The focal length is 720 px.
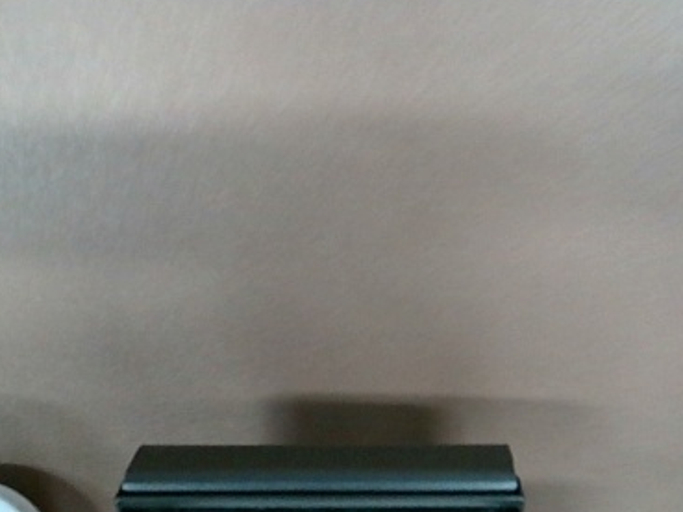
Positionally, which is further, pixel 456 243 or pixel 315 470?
pixel 456 243

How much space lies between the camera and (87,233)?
166mm

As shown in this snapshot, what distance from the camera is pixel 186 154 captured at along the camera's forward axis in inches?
6.25

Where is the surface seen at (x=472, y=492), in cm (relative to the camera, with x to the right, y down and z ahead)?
(2.3, 4.2, 12.4)

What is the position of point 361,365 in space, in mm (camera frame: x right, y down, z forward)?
(5, 25, 164)

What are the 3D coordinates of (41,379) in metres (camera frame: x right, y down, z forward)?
(-0.073, 0.031, 0.177)

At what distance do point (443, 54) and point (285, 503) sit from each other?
9.3cm

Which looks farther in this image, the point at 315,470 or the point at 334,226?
the point at 334,226

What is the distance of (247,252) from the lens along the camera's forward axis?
163 millimetres

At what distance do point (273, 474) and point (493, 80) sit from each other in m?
0.089

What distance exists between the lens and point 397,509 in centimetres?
12.5

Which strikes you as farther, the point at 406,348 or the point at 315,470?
the point at 406,348

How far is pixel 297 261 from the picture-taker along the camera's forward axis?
0.161 metres

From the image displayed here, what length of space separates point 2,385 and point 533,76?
14.5 cm

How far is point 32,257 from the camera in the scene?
170mm

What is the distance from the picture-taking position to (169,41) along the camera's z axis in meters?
0.154

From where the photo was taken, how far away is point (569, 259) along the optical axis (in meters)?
0.151

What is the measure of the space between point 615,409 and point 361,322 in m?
0.060

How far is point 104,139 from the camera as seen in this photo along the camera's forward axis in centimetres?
16.1

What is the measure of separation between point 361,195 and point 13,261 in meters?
0.084

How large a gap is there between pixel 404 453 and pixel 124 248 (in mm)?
79
